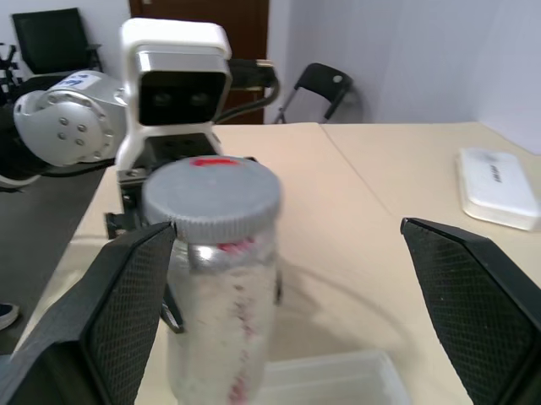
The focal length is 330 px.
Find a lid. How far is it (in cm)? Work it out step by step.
Pixel: (221, 198)
Endpoints: (143, 203), (280, 196)
Span in pixels = sqrt((280 - 143)^2 + (203 - 196)^2) = 137 px
True span ≈ 4.8 cm
Depth = focal length * true span / span in pixels = 330 * 4.8 / 137 = 11.6 cm
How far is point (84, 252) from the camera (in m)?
0.352
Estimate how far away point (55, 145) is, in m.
0.233
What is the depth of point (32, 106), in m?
0.223
